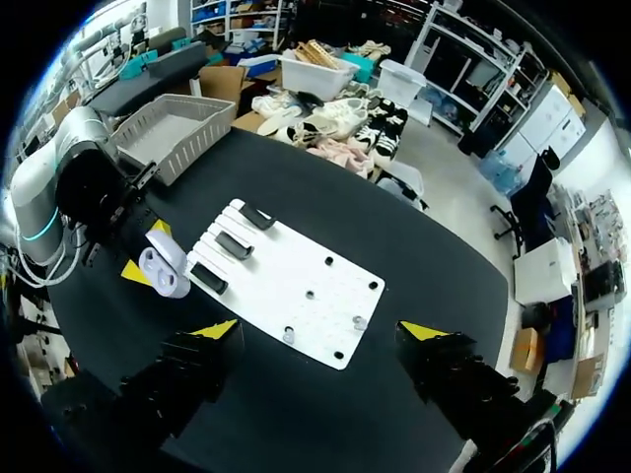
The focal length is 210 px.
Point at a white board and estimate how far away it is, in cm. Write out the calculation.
Location: (296, 276)
Endpoints: (257, 328), (308, 237)
Apparent span = sqrt((308 - 257)^2 + (328 - 237)^2) = 104 px
Physical span: about 16.0 cm
Depth = focal length * physical span / apparent span = 210 * 16.0 / 104 = 32.3 cm
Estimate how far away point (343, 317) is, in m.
0.29
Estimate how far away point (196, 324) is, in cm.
25.7
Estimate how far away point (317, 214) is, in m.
0.37
